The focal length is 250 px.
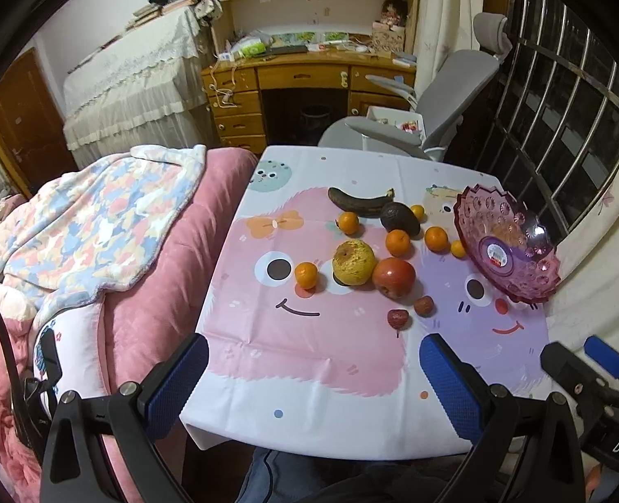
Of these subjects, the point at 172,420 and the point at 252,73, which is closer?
the point at 172,420

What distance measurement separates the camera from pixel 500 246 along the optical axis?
43.1cm

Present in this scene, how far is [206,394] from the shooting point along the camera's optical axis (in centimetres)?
31.6

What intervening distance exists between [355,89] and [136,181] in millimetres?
1136

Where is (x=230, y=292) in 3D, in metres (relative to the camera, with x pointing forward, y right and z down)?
(0.412, -0.135, 0.068)

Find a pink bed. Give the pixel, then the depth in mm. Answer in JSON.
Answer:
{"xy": [120, 297], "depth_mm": 545}

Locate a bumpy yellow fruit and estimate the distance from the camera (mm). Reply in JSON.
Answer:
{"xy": [352, 262], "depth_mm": 369}

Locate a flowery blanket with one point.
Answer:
[87, 228]

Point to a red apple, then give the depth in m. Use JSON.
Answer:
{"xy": [393, 277], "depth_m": 0.347}

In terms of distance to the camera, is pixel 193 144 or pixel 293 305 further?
pixel 193 144

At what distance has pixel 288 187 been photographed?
546 millimetres

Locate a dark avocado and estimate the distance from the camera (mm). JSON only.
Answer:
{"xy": [399, 219], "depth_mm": 428}

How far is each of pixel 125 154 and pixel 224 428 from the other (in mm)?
1273

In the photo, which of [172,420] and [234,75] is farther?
[234,75]

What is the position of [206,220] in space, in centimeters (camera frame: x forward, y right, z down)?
(70.4, -30.5, -9.3)

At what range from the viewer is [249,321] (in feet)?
1.25

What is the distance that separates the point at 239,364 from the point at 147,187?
0.78 metres

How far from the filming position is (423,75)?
0.86m

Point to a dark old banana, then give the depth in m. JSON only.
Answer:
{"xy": [360, 203], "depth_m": 0.473}

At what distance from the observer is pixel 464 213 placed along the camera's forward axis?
430mm

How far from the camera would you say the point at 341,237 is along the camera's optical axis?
0.46 meters

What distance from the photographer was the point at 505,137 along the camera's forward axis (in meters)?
0.65

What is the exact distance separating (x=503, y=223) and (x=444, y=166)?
0.741 feet
